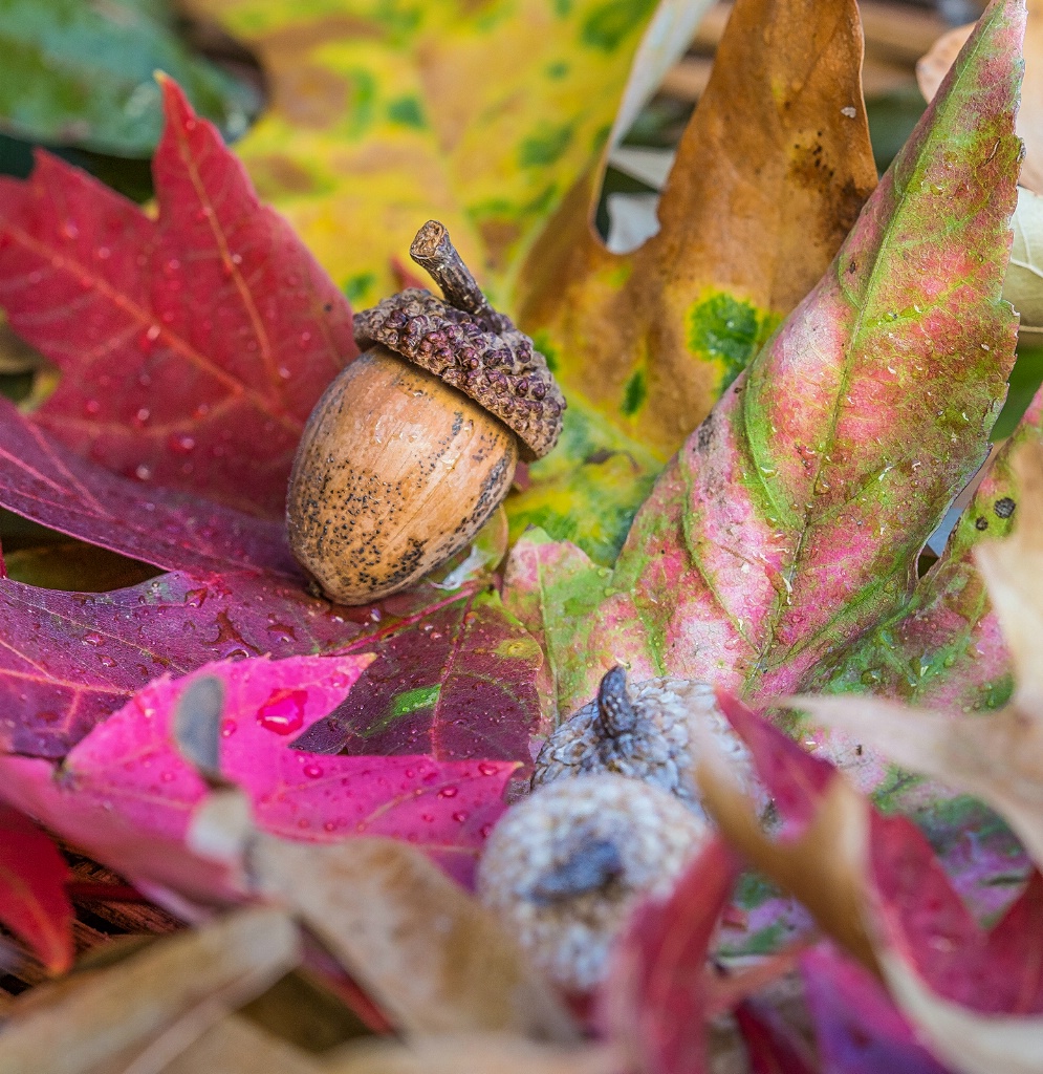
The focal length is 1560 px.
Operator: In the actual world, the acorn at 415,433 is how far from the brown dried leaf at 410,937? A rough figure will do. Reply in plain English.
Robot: roughly 4cm
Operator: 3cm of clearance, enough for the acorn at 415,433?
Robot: yep
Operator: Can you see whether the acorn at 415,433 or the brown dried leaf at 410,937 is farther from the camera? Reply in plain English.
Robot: My answer is the acorn.
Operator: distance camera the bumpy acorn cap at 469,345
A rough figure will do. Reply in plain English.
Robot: About 10cm from the camera.
